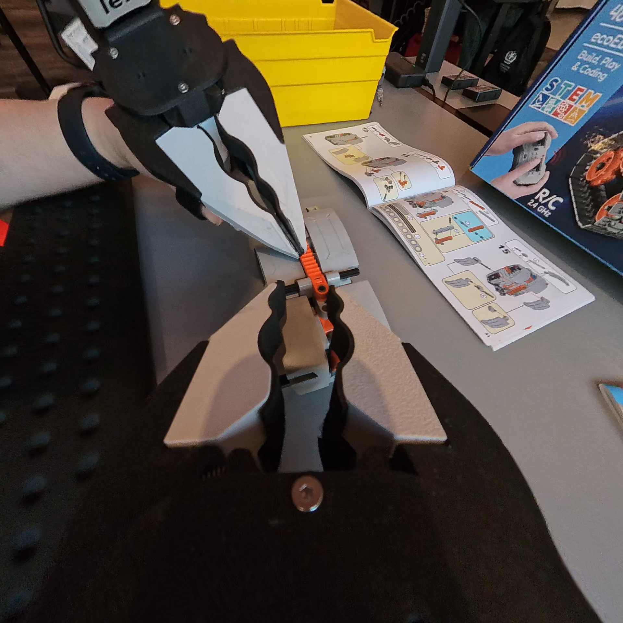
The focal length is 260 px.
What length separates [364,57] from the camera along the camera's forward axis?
34.3 cm

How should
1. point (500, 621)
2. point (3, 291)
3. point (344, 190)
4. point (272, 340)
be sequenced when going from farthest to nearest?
point (344, 190) → point (3, 291) → point (272, 340) → point (500, 621)

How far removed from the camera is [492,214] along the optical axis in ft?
0.942

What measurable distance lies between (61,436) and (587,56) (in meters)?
0.473

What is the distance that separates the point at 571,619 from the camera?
3.9cm

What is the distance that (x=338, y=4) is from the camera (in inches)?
16.96

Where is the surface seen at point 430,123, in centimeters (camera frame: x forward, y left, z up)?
(41.9, -19.1, 30.1)

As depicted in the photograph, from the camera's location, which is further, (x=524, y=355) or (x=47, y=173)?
(x=47, y=173)

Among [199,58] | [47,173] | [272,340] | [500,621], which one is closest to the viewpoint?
[500,621]

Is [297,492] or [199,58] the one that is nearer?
[297,492]

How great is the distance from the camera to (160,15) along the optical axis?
152 millimetres

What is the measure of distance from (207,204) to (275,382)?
4.74 inches

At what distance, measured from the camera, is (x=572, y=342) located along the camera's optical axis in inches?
8.21

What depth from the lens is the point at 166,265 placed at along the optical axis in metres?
0.234

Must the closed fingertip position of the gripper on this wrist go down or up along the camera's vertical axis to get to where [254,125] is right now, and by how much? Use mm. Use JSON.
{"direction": "up", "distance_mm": 98}

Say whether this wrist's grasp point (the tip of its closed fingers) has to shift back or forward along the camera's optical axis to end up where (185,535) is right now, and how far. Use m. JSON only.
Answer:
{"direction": "back", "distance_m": 0.108}

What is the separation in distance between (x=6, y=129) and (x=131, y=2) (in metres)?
0.160

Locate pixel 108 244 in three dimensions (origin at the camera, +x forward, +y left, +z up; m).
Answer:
(0.220, 0.171, 0.056)

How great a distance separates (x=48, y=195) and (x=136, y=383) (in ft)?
0.734

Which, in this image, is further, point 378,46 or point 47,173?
point 378,46

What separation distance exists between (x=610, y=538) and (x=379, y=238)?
0.251 m

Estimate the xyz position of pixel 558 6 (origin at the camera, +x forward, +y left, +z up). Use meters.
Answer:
(3.522, -3.334, 4.116)

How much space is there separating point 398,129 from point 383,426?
0.472 m

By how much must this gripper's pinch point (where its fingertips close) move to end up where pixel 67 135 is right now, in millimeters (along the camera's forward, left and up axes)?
(56, 194, 128)

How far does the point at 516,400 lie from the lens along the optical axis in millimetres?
181

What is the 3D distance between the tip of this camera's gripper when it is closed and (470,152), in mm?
381

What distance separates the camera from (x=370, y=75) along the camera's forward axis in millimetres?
363
